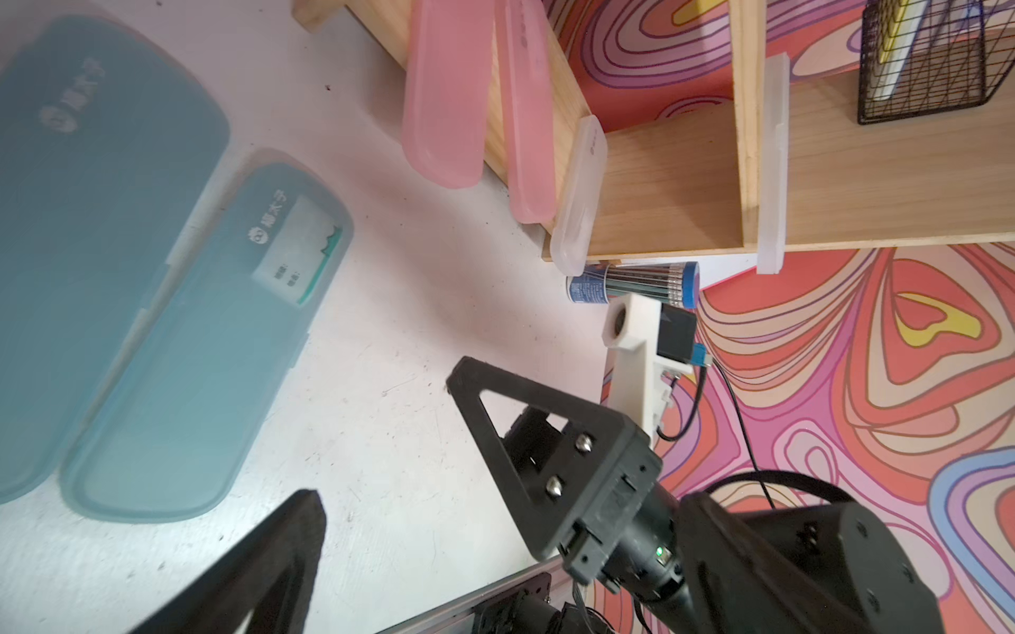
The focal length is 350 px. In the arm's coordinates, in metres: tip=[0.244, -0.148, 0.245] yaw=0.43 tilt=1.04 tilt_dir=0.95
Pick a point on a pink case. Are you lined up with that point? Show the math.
Pink case: at (452, 25)
Going straight down, the gripper lands at: (222, 395)
Gap right in the image ≈ 0.130 m
Gap up in the image ≈ 0.253 m
Image right, in the arm's axes = (cos(yaw), sin(yaw)) = (cos(0.43), sin(0.43)) = (0.909, 0.417)
Image up, in the arm's axes = (-sin(yaw), cos(yaw)) = (-0.417, 0.909)
Move = gap right * image right + gap up * image up = 0.130 * (0.909, 0.417) + 0.253 * (-0.417, 0.909) = (0.013, 0.284) m
Goal = tip + move = (0.244, -0.148) + (0.013, 0.284) = (0.257, 0.136) m
Length of the move = sqrt(0.013^2 + 0.284^2) = 0.284 m
Lined up (within 0.02 m)? 0.284 >= 0.02, so no
